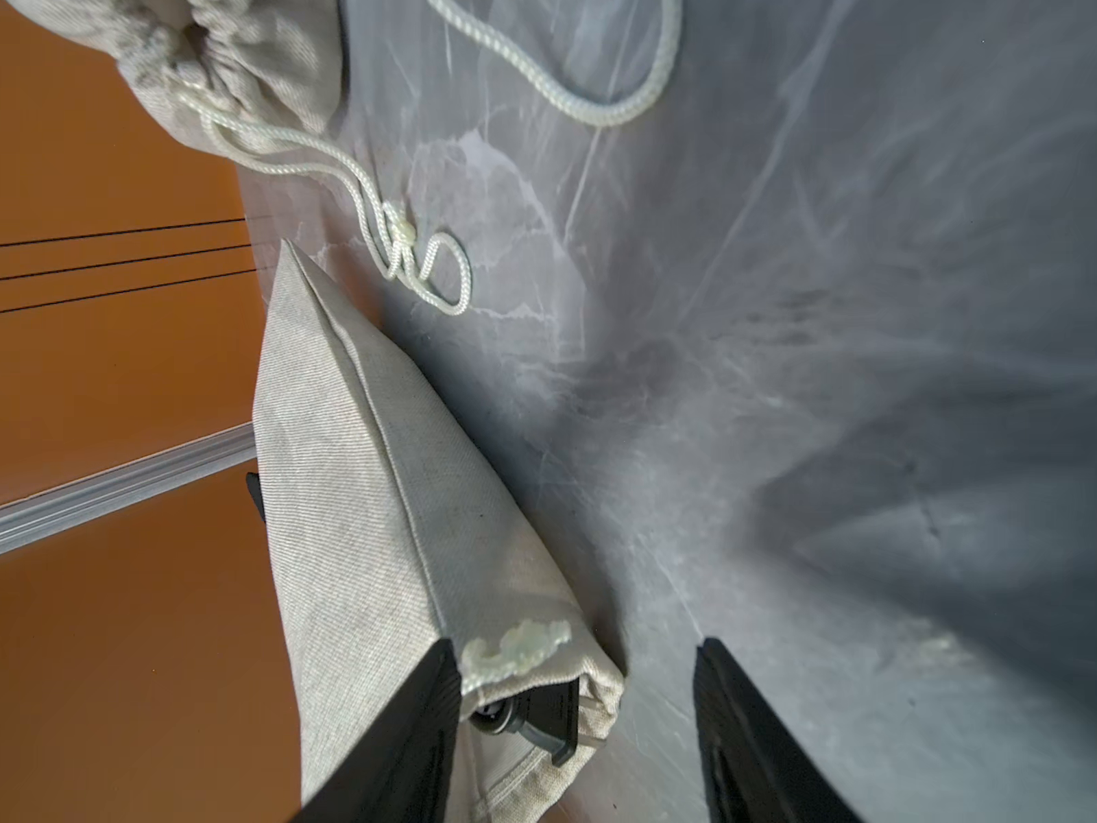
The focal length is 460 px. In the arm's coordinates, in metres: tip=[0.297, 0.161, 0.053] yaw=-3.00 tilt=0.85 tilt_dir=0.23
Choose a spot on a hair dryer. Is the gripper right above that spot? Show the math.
Hair dryer: pixel (538, 721)
Spot straight below the gripper: (702, 554)
Gap right in the image ~ -0.034 m
Gap up in the image ~ -0.085 m
Image right, in the arm's axes = (cos(yaw), sin(yaw)) = (cos(-3.00), sin(-3.00)) = (-0.990, -0.141)
Image up, in the arm's axes = (-sin(yaw), cos(yaw)) = (0.141, -0.990)
Move = gap right * image right + gap up * image up = -0.034 * (-0.990, -0.141) + (-0.085) * (0.141, -0.990) = (0.022, 0.089) m
Target = tip + move = (0.297, 0.161) + (0.022, 0.089) = (0.319, 0.250) m
Length of the move = sqrt(0.022**2 + 0.089**2) = 0.092 m
Lined up (within 0.02 m)? 0.092 >= 0.02, so no
